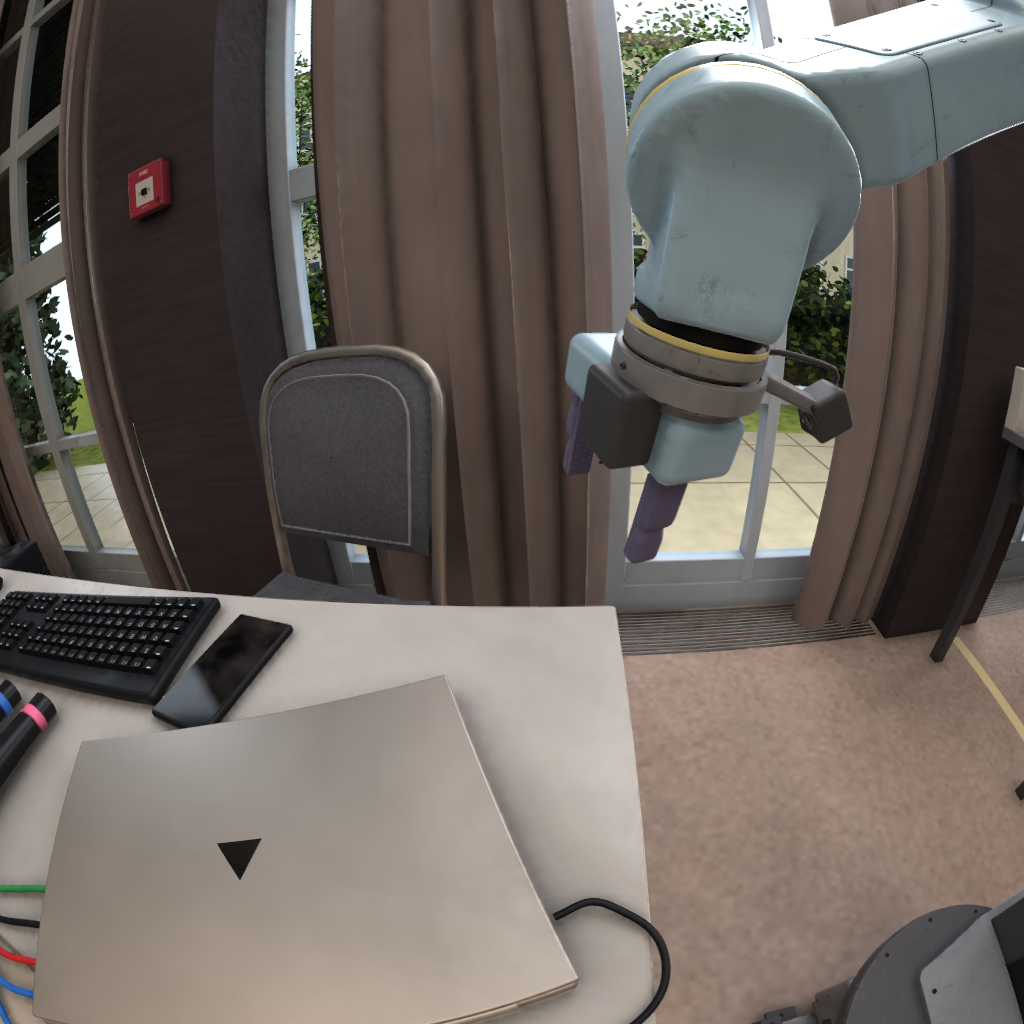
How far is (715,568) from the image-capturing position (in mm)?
1494

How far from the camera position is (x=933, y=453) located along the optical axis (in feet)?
3.440

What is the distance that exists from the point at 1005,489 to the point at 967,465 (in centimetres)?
15.0

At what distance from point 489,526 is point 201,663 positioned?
31.62 inches

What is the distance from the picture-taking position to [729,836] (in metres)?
0.836

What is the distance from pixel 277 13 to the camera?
30.42 inches

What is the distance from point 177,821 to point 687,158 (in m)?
0.427

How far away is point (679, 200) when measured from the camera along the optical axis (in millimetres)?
133

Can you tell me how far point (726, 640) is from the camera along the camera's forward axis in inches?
55.27

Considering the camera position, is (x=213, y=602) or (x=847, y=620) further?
(x=847, y=620)

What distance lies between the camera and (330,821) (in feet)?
0.789

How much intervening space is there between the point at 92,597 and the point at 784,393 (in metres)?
0.708

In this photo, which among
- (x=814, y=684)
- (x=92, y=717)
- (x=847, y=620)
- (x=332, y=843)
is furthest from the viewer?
(x=847, y=620)

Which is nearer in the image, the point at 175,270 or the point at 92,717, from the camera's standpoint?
the point at 92,717

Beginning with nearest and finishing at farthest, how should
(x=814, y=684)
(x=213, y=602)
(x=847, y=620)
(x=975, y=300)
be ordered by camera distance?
1. (x=213, y=602)
2. (x=975, y=300)
3. (x=814, y=684)
4. (x=847, y=620)

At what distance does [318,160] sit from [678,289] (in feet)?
3.383

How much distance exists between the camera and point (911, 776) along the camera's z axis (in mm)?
832

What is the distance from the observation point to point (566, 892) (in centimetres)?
21.9

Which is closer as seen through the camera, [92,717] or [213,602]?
[92,717]

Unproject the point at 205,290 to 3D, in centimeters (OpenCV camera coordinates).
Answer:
(-74.6, -53.9, 95.7)

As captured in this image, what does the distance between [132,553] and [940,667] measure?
3107 mm

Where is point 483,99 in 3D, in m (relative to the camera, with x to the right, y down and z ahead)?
(-0.055, -0.789, 0.713)

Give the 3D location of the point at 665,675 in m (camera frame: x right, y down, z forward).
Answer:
(0.436, 0.465, 1.306)
